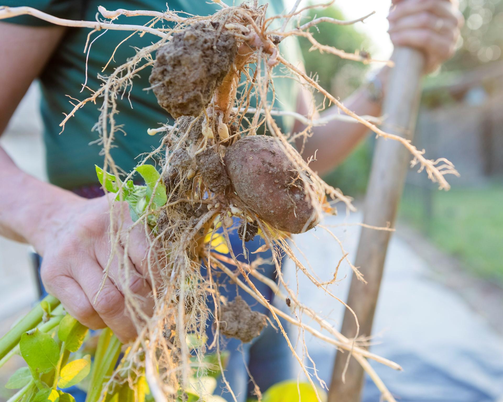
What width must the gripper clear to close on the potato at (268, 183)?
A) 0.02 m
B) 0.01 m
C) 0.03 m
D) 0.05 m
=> D)
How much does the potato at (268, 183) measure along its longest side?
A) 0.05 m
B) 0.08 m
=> B)
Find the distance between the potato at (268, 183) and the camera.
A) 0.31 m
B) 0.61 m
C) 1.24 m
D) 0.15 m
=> A)
